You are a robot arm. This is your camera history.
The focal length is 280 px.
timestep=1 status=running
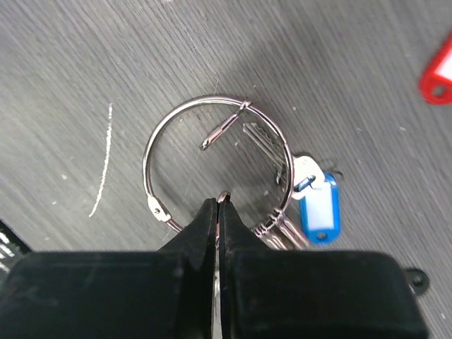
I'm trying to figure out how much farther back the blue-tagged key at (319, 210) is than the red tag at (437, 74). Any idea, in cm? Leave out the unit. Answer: 3.4
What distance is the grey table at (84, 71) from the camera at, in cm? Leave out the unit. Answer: 14.8
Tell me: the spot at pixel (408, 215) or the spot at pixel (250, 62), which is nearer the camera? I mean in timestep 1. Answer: spot at pixel (250, 62)
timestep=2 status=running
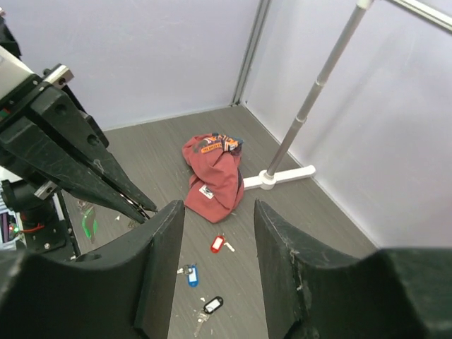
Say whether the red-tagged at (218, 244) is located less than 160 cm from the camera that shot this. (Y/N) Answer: Y
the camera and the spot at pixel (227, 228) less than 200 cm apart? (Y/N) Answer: Y
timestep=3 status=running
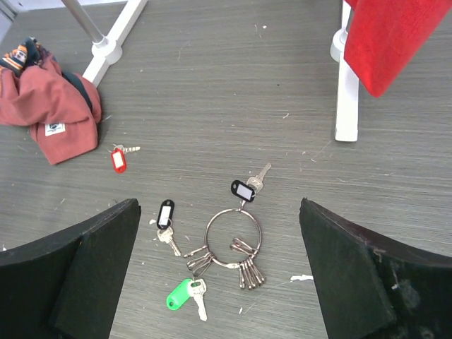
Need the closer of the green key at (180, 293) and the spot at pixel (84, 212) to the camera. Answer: green key at (180, 293)
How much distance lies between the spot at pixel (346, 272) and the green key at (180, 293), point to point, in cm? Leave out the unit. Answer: 33.1
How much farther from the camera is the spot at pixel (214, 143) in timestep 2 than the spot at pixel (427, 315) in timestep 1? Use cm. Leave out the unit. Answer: 56.6
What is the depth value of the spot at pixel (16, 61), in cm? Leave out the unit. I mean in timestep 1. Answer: 15.0
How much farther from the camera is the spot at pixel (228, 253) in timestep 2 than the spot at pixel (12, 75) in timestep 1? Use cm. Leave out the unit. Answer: 52.0
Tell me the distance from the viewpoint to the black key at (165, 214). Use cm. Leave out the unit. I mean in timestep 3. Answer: 42.8
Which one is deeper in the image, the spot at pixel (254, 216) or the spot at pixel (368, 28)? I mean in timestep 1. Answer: spot at pixel (254, 216)
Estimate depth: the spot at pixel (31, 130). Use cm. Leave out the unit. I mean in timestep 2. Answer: 17.4
